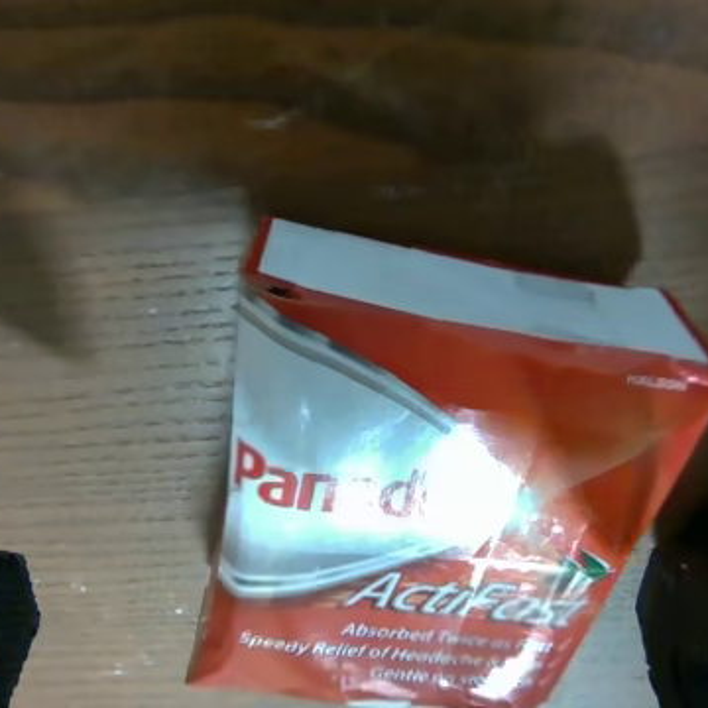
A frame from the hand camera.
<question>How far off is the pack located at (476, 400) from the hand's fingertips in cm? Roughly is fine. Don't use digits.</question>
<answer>Four centimetres</answer>
